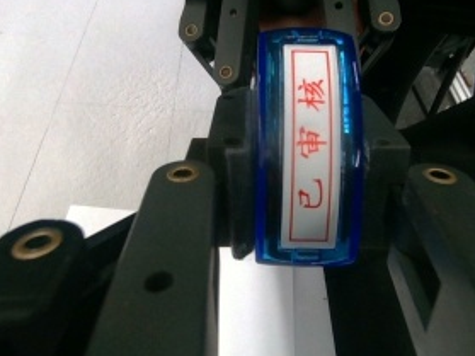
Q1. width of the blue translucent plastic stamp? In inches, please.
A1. 0.9 inches

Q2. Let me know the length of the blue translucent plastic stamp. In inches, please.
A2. 2.3 inches

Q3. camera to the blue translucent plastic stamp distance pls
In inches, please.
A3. 3.3 inches

